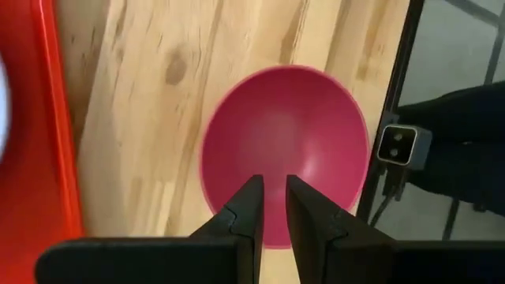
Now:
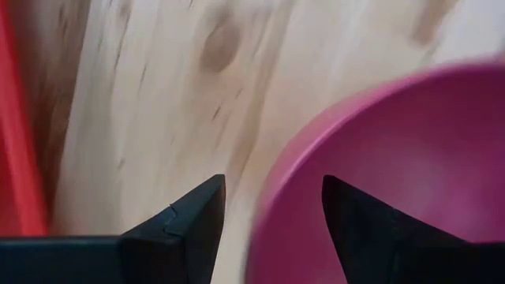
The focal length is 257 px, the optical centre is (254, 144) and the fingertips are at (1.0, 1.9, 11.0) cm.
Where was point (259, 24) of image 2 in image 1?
[196, 58]
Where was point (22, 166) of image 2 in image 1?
[66, 140]
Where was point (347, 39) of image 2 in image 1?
[245, 63]
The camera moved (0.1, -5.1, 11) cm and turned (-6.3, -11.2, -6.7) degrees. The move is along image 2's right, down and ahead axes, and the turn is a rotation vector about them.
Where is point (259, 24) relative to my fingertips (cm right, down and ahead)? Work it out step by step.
In image 1: (196, 58)
Lens distortion: small
With the camera's turn undone = (196, 58) rotated by (6.3, 11.2, 6.7) degrees = (258, 24)
Disparity in x = 258 - 259 = -1 px, too small to triangulate
Estimated depth ≈ 13.6 cm
Right of the camera = (x - centre x) · depth / focal length = (259 - 254) · 13.6 / 257 = 0.3 cm
Down from the camera = (y - centre y) · depth / focal length = (24 - 144) · 13.6 / 257 = -6.4 cm
From the fingertips = (right, down, depth) - fingertips = (0.3, -6.4, 13.6) - (1.0, 1.9, 11.0) = (-0.7, -8.3, 2.6) cm
Is that point where the fingertips would close? no
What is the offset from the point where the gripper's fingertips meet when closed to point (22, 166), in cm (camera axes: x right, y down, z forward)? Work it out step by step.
In image 1: (66, 140)
Lens distortion: small
With the camera's turn undone = (66, 140) rotated by (6.3, 11.2, 6.7) degrees = (136, 96)
Disparity in x = 136 - 22 = 114 px
Pixels from centre = 136 - 254 = -118 px
Depth = (focal length · move right - pixels from centre · move ahead) / disparity = (257 · 0.1 - (-118) · 11) / 114 = (25.7 - (-1298)) / 114 = 1323.7 / 114 = 11.6 cm
Right of the camera = (x - centre x) · depth / focal length = (22 - 254) · 11.6 / 257 = -10.5 cm
Down from the camera = (y - centre y) · depth / focal length = (166 - 144) · 11.6 / 257 = 1.0 cm
From the fingertips = (right, down, depth) - fingertips = (-10.5, 1.0, 11.6) - (1.0, 1.9, 11.0) = (-11.5, -0.9, 0.6) cm
Is that point where the fingertips would close? no
